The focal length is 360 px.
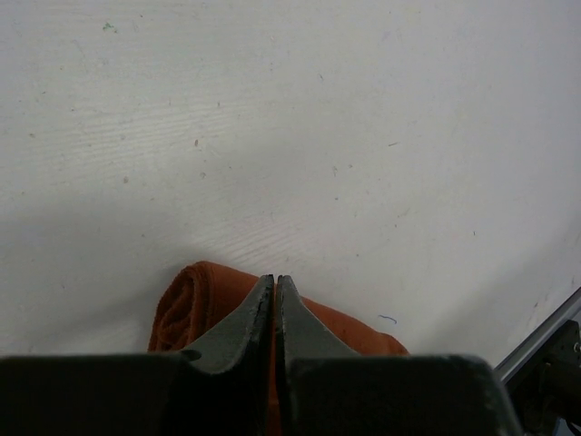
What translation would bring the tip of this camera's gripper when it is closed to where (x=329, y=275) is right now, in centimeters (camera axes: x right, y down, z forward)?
(3.2, 1.6, 11.2)

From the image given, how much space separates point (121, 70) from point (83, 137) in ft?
0.13

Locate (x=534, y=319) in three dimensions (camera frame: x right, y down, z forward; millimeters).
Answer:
(295, 122, 434)

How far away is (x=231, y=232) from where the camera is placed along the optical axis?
0.22 m

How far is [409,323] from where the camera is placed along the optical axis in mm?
312

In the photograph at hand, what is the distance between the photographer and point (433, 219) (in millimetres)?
318

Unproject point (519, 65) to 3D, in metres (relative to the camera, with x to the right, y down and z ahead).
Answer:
(0.239, -0.166, 0.375)

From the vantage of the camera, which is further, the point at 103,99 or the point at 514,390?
the point at 514,390

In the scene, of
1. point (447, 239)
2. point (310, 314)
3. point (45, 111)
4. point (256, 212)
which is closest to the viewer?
point (310, 314)

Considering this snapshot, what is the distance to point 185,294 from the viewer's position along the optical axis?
7.23 inches

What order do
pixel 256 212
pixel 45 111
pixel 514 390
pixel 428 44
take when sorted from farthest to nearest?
pixel 514 390
pixel 428 44
pixel 256 212
pixel 45 111

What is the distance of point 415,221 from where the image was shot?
0.30 m

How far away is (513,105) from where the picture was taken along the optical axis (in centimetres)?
37.4

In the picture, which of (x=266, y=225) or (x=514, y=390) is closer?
(x=266, y=225)

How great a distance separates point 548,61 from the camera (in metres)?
0.41

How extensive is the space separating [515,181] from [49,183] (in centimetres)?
42.1

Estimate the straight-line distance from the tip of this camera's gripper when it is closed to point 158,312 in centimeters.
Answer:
8.8

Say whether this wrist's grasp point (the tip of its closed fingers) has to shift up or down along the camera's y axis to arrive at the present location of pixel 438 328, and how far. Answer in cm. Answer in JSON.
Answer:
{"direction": "down", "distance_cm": 7.8}

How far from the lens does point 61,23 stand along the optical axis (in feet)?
0.55

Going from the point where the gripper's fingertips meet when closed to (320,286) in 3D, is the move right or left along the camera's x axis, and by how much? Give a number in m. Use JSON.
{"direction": "right", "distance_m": 0.026}

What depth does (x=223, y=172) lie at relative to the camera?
214 millimetres

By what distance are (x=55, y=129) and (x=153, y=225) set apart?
6.5 cm

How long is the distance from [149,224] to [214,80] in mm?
92

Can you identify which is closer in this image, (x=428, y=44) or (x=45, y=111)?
(x=45, y=111)

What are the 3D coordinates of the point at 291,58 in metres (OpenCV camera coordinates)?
(-0.003, -0.107, 0.231)

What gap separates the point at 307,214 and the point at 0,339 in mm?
178
